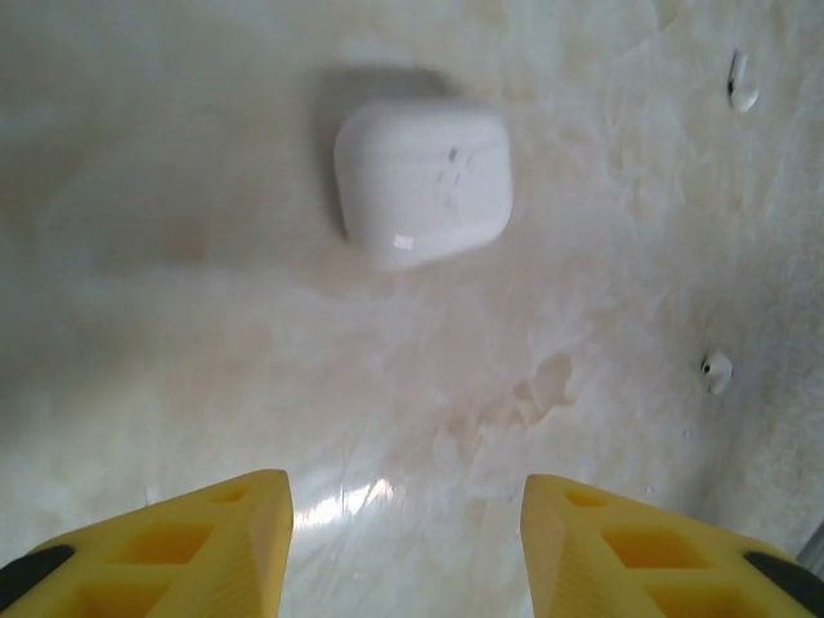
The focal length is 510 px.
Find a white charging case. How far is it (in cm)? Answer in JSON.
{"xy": [421, 166], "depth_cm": 13.3}
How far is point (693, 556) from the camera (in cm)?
6.5
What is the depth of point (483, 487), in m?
0.196
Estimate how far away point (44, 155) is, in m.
0.100
